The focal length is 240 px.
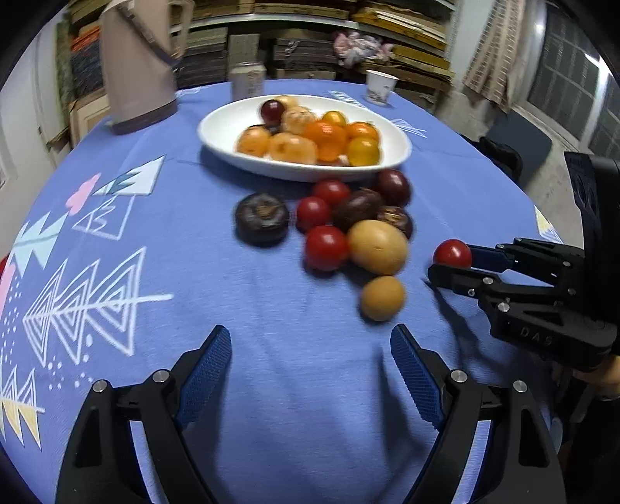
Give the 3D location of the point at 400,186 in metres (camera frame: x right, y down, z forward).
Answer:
(0.077, -0.067, 0.189)

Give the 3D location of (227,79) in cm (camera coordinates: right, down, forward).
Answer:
(-48.3, -107.1, 101.0)

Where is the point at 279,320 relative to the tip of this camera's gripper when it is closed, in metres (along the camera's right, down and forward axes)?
(-0.019, -0.001, 0.009)

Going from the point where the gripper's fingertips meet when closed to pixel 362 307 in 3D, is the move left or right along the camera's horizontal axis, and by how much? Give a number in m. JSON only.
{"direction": "right", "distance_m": 0.032}

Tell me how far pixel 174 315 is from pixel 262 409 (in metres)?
0.079

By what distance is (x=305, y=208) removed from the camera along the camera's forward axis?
0.170m

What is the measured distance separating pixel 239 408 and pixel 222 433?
18 millimetres

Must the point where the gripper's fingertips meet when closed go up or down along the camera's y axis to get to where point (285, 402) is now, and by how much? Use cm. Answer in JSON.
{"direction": "down", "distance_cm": 3.8}

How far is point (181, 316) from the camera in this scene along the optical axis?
0.132 m

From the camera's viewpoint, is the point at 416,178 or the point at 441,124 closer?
the point at 416,178

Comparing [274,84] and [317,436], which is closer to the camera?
[317,436]

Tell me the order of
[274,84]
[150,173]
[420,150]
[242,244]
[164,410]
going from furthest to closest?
[274,84], [420,150], [150,173], [242,244], [164,410]

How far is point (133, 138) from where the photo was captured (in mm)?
291

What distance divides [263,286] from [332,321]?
0.162 feet

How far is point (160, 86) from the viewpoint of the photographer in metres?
0.292

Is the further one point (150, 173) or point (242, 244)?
point (150, 173)

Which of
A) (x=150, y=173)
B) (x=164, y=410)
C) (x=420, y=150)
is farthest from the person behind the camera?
(x=420, y=150)

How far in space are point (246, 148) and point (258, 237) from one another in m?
0.095

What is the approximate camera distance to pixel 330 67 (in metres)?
1.070

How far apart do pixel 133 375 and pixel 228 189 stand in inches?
6.96

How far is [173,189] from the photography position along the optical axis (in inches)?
8.07

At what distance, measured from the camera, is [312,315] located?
0.472 feet

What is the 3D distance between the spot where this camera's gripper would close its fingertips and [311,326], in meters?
0.009

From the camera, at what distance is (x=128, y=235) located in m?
0.165

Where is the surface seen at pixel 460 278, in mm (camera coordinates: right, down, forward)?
(99, 9, 135)

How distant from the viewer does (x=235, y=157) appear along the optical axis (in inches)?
7.19

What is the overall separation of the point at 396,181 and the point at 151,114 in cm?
46.0
